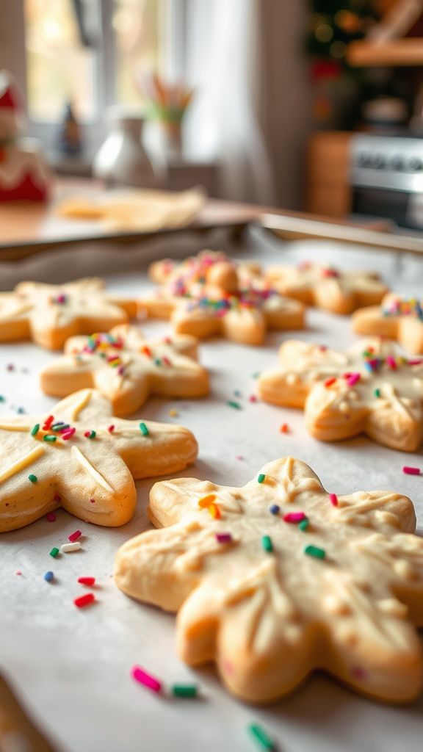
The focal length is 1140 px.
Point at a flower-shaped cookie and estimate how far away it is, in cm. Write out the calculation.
Position in the image: (127, 368)
Edge pixels: (44, 368), (205, 371)
Size in pixels = sqrt((205 - 44)^2 + (371 - 368)^2) = 161 px
Real size: about 7.3 cm
Depth = focal length * real size / size in pixels = 1140 * 7.3 / 161 = 51.7 cm
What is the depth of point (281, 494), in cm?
42.0
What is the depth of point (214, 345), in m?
0.580
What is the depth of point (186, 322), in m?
0.577
